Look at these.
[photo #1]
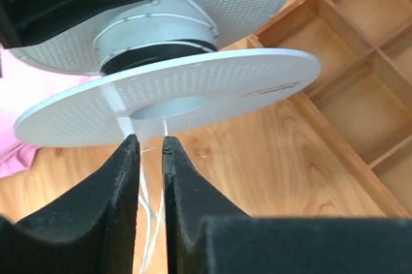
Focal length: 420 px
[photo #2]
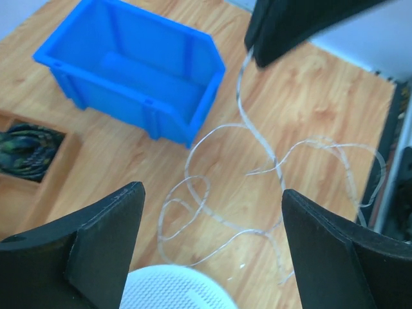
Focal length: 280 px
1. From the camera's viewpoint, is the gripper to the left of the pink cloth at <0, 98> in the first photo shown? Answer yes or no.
no
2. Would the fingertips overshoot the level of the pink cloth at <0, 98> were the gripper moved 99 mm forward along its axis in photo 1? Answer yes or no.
no
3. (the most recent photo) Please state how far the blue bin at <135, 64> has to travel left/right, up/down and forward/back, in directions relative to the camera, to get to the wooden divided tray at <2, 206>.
156 mm to the left, then 244 mm down, then 125 mm back
